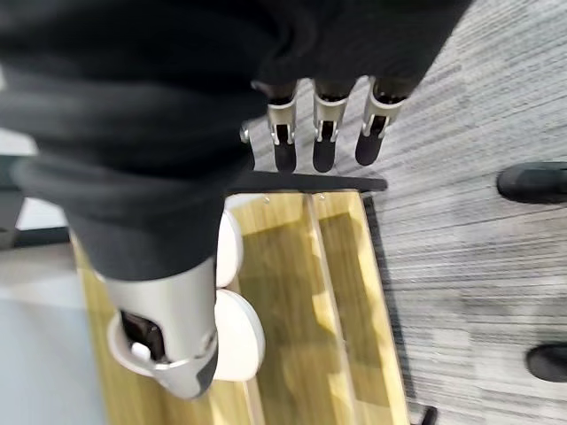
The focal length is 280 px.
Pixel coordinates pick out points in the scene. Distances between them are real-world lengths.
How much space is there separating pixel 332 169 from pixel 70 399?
2.196 ft

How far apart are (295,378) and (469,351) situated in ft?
1.208

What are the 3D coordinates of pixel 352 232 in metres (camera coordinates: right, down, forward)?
(0.173, 0.011, 0.589)

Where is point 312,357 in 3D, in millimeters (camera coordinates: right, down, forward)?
(69, 215, 463)

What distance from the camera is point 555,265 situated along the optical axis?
46.7 centimetres

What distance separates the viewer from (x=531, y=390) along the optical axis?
0.503m

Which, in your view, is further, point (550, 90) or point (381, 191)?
point (381, 191)

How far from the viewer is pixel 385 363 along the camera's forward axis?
22.71 inches

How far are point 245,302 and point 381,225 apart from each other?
0.479m

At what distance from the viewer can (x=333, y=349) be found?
437 mm

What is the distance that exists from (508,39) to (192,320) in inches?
26.84

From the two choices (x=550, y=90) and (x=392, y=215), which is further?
(x=392, y=215)

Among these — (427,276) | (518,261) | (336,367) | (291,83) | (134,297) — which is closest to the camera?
(134,297)

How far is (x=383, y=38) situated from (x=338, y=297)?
1.972 feet

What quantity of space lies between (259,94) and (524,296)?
0.652m

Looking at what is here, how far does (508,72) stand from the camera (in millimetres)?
478

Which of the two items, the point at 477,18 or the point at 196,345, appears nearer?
the point at 196,345

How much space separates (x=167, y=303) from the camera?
70mm

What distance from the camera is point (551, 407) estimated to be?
1.591ft

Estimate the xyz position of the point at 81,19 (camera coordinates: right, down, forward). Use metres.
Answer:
(-0.025, -0.027, 0.036)

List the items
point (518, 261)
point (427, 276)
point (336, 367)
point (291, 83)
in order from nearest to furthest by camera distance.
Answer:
point (291, 83) → point (336, 367) → point (518, 261) → point (427, 276)

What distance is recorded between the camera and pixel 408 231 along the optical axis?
2.025ft

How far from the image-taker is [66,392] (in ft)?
1.197
